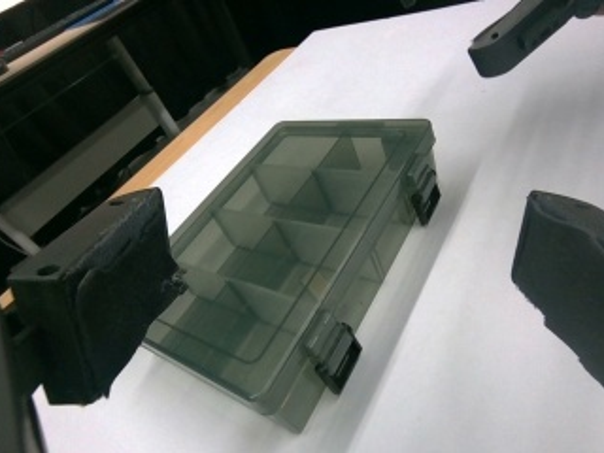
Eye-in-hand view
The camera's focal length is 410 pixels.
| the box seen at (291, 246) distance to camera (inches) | 10.4 |
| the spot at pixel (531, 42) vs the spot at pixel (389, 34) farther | spot at pixel (389, 34) |
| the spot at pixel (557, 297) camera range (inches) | 3.2 |
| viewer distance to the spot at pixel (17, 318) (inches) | 2.7 |
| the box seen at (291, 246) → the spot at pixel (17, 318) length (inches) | 7.8 |
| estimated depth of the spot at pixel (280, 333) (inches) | 7.3 |
